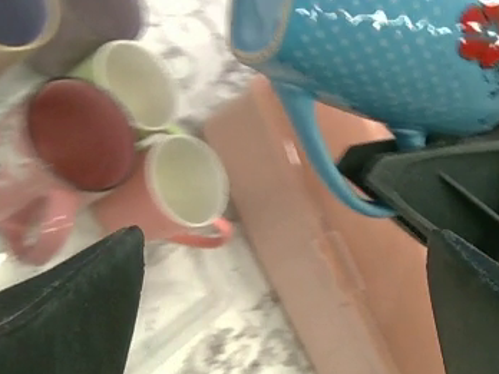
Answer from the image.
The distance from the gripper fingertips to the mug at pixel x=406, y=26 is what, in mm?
87 millimeters.
